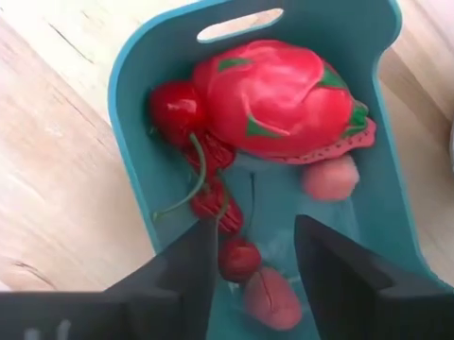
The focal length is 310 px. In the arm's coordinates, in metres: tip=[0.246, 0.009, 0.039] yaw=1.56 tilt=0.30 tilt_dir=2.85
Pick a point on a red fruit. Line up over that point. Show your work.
Red fruit: at (238, 251)
Where the gripper would land: (243, 201)
Gap right in the image ≈ -0.005 m
Gap up in the image ≈ -0.019 m
Image right, in the arm's axes = (cos(yaw), sin(yaw)) = (cos(1.56), sin(1.56)) = (0.011, 1.000)
Image up, in the arm's axes = (-sin(yaw), cos(yaw)) = (-1.000, 0.011)
Move = gap right × image right + gap up × image up = -0.005 × (0.011, 1.000) + (-0.019) × (-1.000, 0.011) = (0.019, -0.005) m
Goal = tip + move = (0.246, 0.009) + (0.019, -0.005) = (0.265, 0.004) m
Distance to move = √(0.019² + (-0.005)²) = 0.01965 m
Already lined up (within 0.02 m)? 0.01965 < 0.02, so yes
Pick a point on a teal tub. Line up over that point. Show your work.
Teal tub: at (348, 28)
Where the gripper would land: (243, 201)
Gap right in the image ≈ 0.035 m
Gap up in the image ≈ 0.073 m
Image right, in the arm's axes = (cos(yaw), sin(yaw)) = (cos(1.56), sin(1.56)) = (0.011, 1.000)
Image up, in the arm's axes = (-sin(yaw), cos(yaw)) = (-1.000, 0.011)
Move = gap right × image right + gap up × image up = 0.035 × (0.011, 1.000) + 0.073 × (-1.000, 0.011) = (-0.073, 0.036) m
Goal = tip + move = (0.246, 0.009) + (-0.073, 0.036) = (0.173, 0.045) m
Distance to move = √((-0.073)² + 0.036²) = 0.081 m
Already lined up (within 0.02 m)? 0.081 ≥ 0.02, so no
